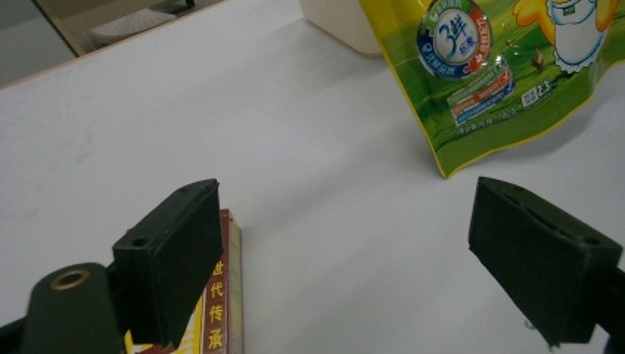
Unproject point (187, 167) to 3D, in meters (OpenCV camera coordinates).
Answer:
(-0.090, -0.007, 0.233)

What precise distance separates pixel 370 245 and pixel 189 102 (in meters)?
0.207

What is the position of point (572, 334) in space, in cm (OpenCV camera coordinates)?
(5.1, 3.1, 6.1)

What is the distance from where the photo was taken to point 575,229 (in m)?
0.060

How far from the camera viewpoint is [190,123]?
10.48 inches

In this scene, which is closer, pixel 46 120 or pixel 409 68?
pixel 409 68

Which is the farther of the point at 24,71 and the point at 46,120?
the point at 24,71

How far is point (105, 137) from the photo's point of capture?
0.881ft

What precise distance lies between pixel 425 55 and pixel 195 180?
167 millimetres

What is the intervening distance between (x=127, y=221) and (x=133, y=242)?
166 mm

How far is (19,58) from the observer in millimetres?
1055

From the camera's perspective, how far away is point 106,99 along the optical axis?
306mm

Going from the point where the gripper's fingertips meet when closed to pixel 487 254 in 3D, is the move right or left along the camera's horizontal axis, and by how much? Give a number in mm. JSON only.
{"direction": "right", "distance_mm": 35}

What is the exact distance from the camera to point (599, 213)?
172mm

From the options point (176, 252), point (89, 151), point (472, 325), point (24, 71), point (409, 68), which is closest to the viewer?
point (176, 252)

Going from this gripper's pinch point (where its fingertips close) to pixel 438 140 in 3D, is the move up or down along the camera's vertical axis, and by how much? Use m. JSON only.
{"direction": "up", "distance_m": 0.027}

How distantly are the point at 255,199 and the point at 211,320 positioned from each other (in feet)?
0.274

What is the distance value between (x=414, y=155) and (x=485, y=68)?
0.066 metres

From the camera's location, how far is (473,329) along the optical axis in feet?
0.472

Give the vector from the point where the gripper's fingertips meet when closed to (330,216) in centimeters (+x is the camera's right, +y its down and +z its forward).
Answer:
(0.1, 1.7, 7.9)

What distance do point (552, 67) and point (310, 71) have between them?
0.181 meters

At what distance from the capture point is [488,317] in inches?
5.76

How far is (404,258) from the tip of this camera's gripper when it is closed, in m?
0.078

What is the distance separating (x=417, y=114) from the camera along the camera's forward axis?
0.577ft

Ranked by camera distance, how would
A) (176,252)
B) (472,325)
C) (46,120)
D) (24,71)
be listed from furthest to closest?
(24,71), (46,120), (472,325), (176,252)

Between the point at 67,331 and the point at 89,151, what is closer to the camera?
the point at 67,331

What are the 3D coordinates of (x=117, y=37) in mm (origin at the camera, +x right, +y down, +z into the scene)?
(-977, -698, 1591)
